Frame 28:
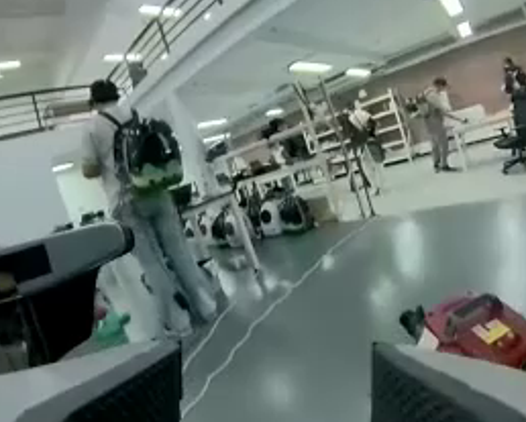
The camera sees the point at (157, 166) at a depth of 1.6 m.
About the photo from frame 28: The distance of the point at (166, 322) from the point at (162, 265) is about 0.4 m.
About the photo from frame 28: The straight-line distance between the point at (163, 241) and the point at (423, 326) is 1.6 m.
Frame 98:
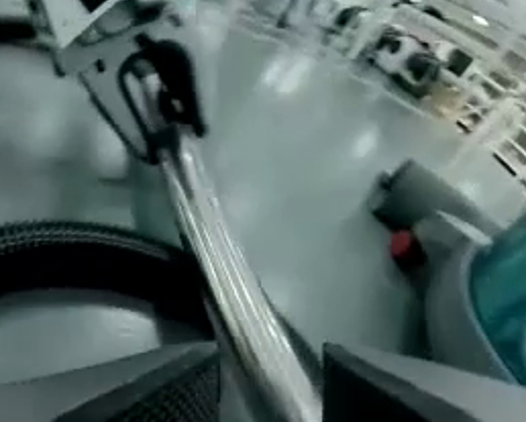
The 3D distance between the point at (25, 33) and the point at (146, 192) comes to 0.4 m.
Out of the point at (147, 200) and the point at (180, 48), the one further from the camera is the point at (147, 200).
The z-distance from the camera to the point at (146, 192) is 0.3 m.
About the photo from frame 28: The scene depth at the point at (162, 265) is 1.9 m.
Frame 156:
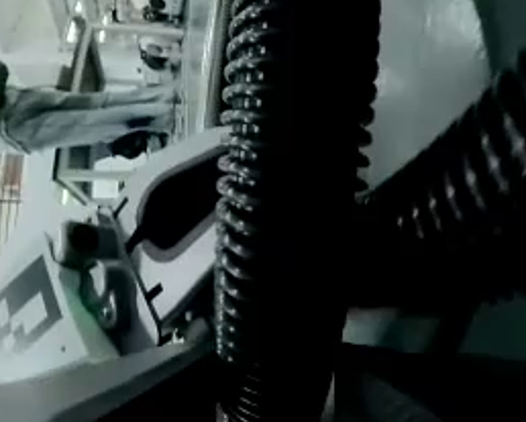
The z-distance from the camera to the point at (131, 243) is 0.2 m.
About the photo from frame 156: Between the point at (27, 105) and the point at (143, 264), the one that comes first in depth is the point at (143, 264).
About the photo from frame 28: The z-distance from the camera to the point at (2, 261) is 0.2 m.
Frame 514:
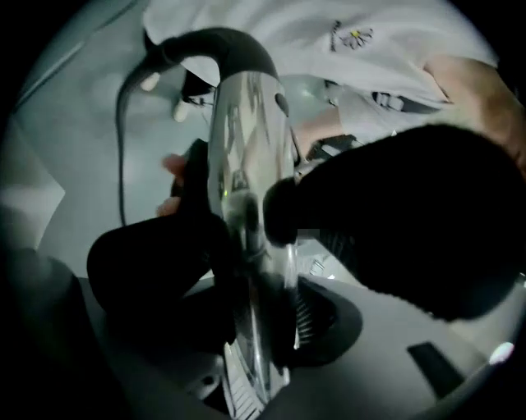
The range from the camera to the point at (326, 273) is 6.4 m.
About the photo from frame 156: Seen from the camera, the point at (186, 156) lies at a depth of 0.2 m.
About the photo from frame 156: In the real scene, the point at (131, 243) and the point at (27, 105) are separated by 1.8 m, point to point.
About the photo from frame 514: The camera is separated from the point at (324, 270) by 6.4 m.
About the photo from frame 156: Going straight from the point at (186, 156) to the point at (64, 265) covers 0.1 m.
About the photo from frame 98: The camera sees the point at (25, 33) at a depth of 0.4 m.
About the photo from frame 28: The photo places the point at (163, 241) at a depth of 1.9 m.
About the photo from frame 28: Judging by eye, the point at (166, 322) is 1.9 m from the camera.
